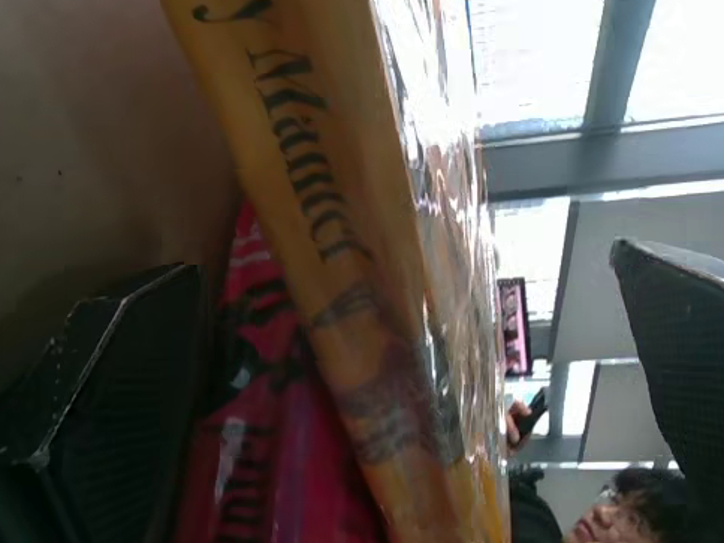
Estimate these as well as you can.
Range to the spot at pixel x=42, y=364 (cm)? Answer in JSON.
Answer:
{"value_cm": 6.6}
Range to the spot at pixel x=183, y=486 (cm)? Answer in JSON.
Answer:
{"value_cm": 9.2}
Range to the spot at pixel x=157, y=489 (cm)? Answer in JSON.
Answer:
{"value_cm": 8.0}
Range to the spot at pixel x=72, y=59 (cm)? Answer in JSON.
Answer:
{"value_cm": 9.2}
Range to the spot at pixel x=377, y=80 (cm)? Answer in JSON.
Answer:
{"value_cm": 6.0}
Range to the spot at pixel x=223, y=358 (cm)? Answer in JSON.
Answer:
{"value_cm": 10.3}
